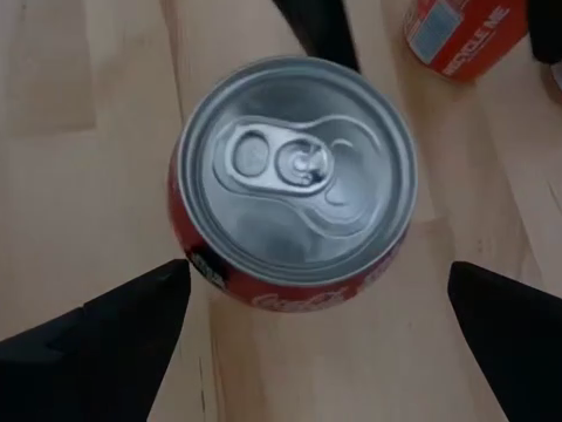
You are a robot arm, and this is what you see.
Question: For a vector drawn from the placed can at pixel (293,182) to the red can at pixel (463,33) in image coordinates, does its horizontal component point right or left?
A. left B. right
Answer: B

Question: Project the centers of the placed can at pixel (293,182) and the red can at pixel (463,33) onto the image's horizontal axis. Which end of the resulting interval, left or right, comes from the placed can at pixel (293,182)?
A. right B. left
Answer: B

Question: When a scanner sweeps this picture from top to bottom, does it reach the placed can at pixel (293,182) earlier than the red can at pixel (463,33)?
A. yes B. no
Answer: B

